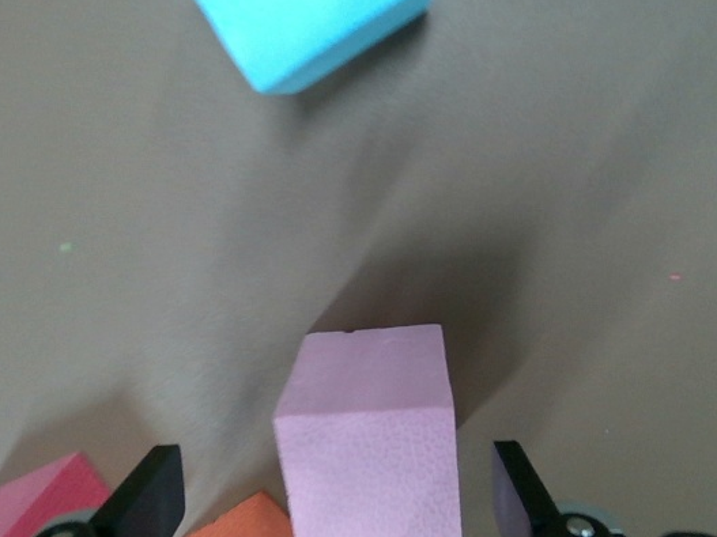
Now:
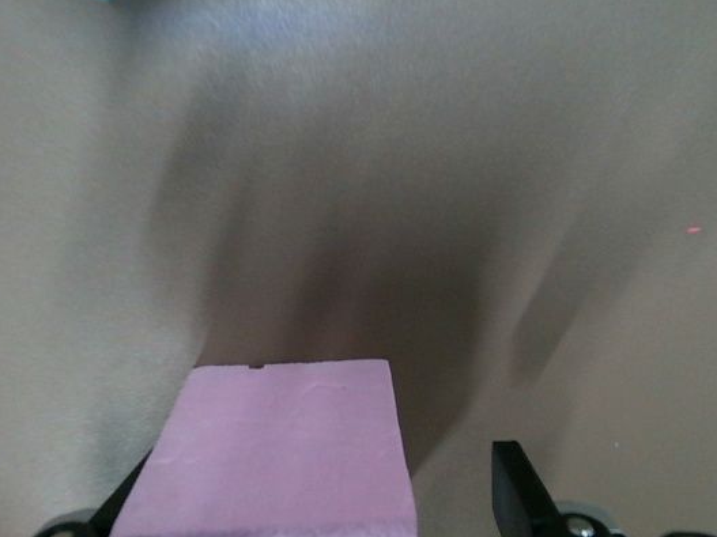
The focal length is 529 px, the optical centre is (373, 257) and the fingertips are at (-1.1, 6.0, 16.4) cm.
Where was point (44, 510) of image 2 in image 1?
[205, 433]
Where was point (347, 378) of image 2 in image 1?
[411, 336]
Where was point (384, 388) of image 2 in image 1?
[437, 340]
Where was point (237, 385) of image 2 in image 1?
[337, 342]
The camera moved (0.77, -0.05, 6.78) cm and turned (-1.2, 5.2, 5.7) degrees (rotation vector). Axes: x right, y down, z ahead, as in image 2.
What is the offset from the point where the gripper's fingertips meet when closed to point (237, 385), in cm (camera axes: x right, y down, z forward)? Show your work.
In image 1: (337, 342)
Lens distortion: small
With the camera's turn undone = (337, 342) rotated by (1.2, -5.2, -5.7) degrees = (297, 337)
Parallax in x = 297 - 237 = 60 px
Pixels from centre = 297 - 373 = -76 px
Depth = (focal length * move right - pixels from centre * move ahead) / parallax = (529 * 0.77 - (-76) * 6.78) / 60 = (407.33 - (-515.28)) / 60 = 922.61 / 60 = 15.4 cm
Right of the camera = (x - centre x) * depth / focal length = (237 - 373) * 15.4 / 529 = -4.0 cm
Down from the camera = (y - centre y) * depth / focal length = (385 - 257) * 15.4 / 529 = 3.7 cm
Offset = (right, down, depth) - fingertips = (-4.0, 3.7, 15.4) - (-1.1, 6.0, 16.4) = (-2.9, -2.3, -1.0) cm
Between the fingers? no
